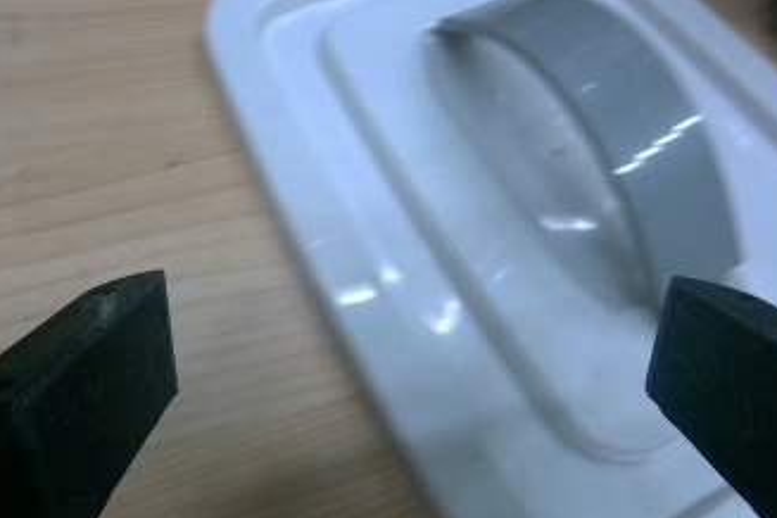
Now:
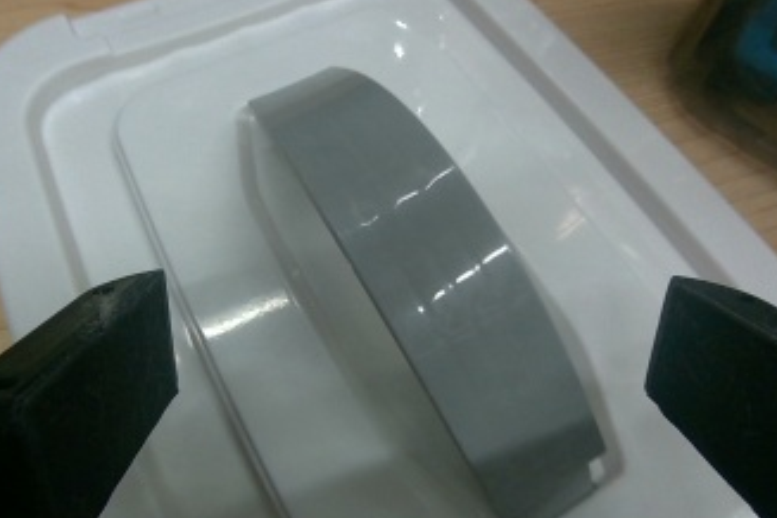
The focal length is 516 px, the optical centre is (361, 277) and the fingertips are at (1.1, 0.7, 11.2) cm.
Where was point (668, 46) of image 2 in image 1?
[768, 0]
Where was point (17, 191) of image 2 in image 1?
[260, 81]
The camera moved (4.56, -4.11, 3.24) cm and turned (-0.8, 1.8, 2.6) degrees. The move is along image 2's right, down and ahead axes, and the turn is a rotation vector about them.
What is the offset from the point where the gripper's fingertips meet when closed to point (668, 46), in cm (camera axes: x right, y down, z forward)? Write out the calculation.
In image 1: (768, 0)
Lens distortion: small
Corrected for the turn = (768, 0) rotated by (0.8, -1.8, -2.6) degrees = (733, -20)
Disparity in y = -20 - 46 = -66 px
Pixels from centre = -20 - 277 = -297 px
Depth = (focal length * move down - pixels from centre * move ahead) / disparity = (516 * (-4.11) - (-297) * 3.24) / (-66) = (-2120.76 - (-962.28)) / (-66) = -1158.48 / (-66) = 17.6 cm
Right of the camera ~ 10.6 cm
Down from the camera ~ -8.0 cm
From the fingertips = (right, down, depth) - fingertips = (10.6, -8.0, 17.6) - (1.1, 0.7, 11.2) = (9.5, -8.7, 6.4) cm
Between the fingers? no
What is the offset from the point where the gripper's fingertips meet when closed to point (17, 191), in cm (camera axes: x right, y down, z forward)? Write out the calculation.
In image 1: (260, 81)
Lens distortion: small
Corrected for the turn = (260, 81) rotated by (0.8, -1.8, -2.6) degrees = (233, 77)
Disparity in x = 233 - 17 = 216 px
Pixels from centre = 233 - 361 = -128 px
Depth = (focal length * move right - pixels from centre * move ahead) / disparity = (516 * 4.56 - (-128) * 3.24) / 216 = (2352.96 - (-414.72)) / 216 = 2767.68 / 216 = 12.8 cm
Right of the camera = (x - centre x) * depth / focal length = (17 - 361) * 12.8 / 516 = -8.5 cm
Down from the camera = (y - centre y) * depth / focal length = (191 - 277) * 12.8 / 516 = -2.1 cm
From the fingertips = (right, down, depth) - fingertips = (-8.5, -2.1, 12.8) - (1.1, 0.7, 11.2) = (-9.6, -2.8, 1.6) cm
Between the fingers? no
